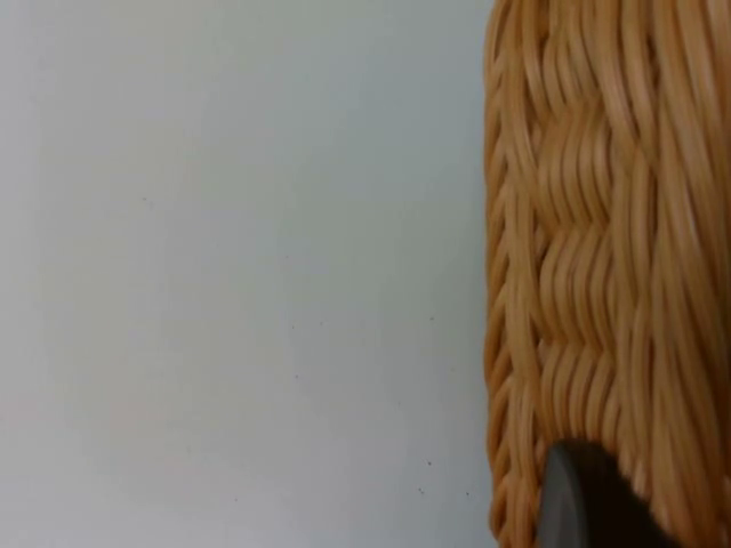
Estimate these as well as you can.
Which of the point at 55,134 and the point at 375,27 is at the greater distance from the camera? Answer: The point at 375,27
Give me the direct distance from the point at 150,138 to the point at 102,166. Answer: 0.6 inches
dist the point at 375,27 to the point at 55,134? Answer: 4.0 inches
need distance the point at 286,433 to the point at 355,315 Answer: 1.6 inches
